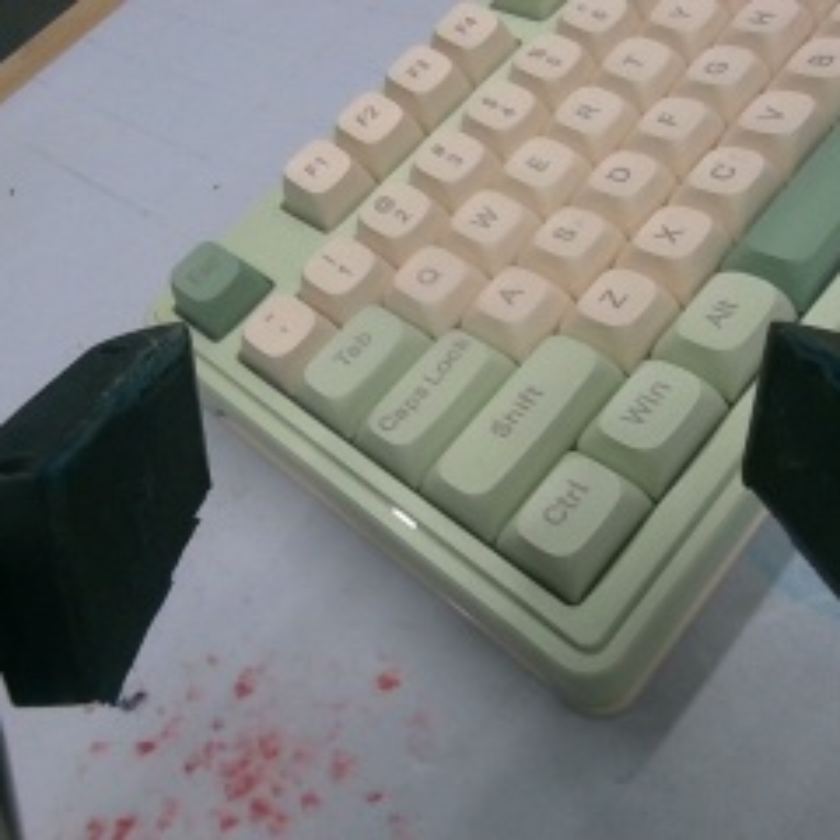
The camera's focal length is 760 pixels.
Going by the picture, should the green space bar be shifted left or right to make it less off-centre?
Left.
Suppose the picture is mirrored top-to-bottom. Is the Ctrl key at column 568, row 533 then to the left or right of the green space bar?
Left.
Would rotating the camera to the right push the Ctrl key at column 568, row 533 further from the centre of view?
No.
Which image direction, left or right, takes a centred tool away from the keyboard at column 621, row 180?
Left.
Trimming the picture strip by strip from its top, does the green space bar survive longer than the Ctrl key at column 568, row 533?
No.
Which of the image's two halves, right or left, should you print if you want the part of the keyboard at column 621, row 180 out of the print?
Left.
